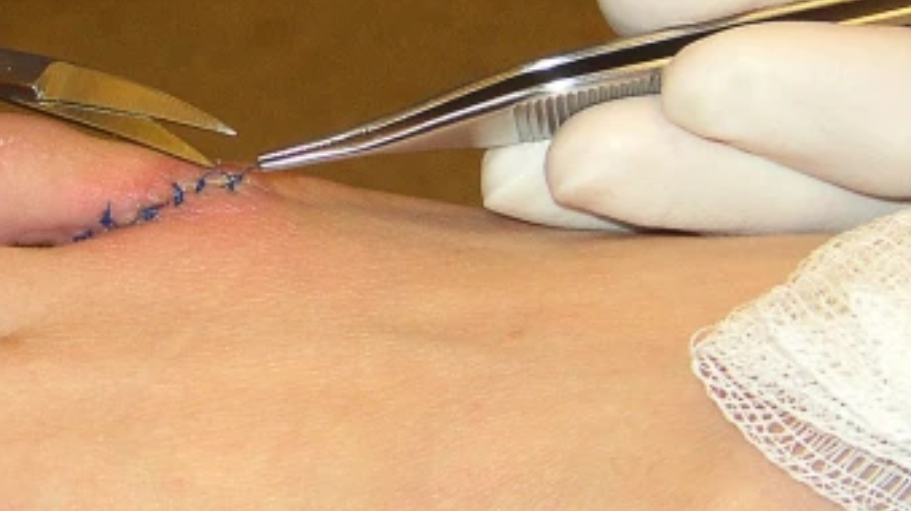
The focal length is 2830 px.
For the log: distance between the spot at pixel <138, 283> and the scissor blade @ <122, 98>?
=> I'd say 4 cm.
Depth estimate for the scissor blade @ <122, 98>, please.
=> It's about 35 cm away.
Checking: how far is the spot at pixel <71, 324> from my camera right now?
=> About 38 cm.
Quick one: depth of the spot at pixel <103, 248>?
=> It's 38 cm away.
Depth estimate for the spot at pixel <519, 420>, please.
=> That's 35 cm.
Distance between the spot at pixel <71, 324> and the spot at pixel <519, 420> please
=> Somewhere around 6 cm.
